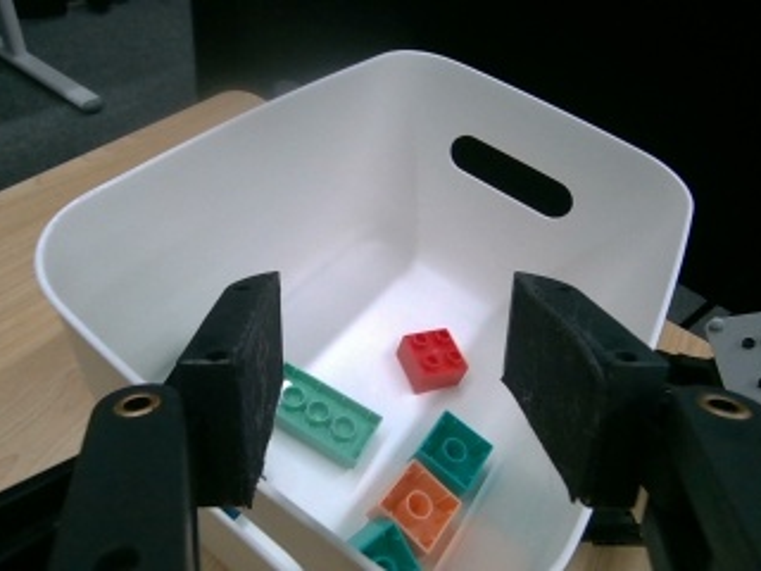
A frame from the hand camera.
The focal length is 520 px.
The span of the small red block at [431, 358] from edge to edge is 3.5 cm.
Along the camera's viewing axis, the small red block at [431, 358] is 31.0 cm out.
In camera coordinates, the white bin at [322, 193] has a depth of 31.2 cm.
